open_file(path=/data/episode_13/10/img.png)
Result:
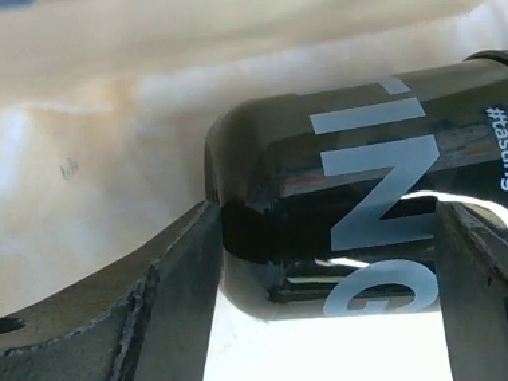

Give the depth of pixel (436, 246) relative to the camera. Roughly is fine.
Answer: around 14 cm
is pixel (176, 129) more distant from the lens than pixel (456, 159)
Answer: yes
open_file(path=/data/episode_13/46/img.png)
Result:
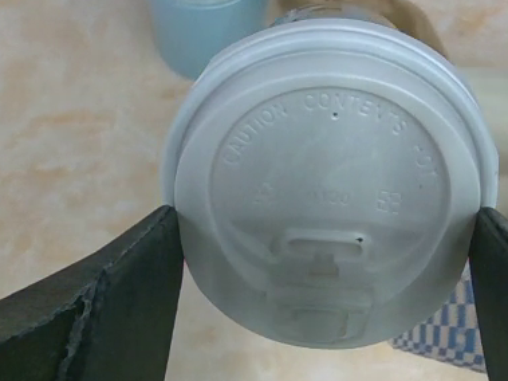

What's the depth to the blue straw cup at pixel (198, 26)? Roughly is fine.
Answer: around 46 cm
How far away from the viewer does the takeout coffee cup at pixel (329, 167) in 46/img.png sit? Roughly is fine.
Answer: around 14 cm
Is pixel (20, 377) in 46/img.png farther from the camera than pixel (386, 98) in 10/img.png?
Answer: no
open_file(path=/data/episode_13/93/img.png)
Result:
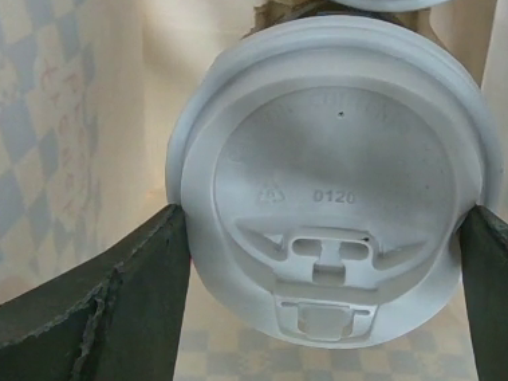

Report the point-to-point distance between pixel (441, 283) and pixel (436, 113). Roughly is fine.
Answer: around 5 cm
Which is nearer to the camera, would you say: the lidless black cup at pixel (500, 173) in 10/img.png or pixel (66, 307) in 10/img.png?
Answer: pixel (66, 307) in 10/img.png
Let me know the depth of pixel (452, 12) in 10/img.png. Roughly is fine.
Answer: around 24 cm
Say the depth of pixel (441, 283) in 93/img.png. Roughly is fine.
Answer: around 15 cm
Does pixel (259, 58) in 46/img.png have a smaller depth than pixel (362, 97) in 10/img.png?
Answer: yes
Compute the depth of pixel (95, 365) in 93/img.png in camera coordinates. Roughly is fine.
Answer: around 9 cm
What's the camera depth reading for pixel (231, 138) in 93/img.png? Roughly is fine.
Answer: around 14 cm
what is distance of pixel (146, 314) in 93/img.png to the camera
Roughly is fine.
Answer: around 11 cm
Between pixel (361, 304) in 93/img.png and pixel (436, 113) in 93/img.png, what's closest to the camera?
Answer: pixel (436, 113) in 93/img.png
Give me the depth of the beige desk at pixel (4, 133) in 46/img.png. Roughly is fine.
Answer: around 55 cm
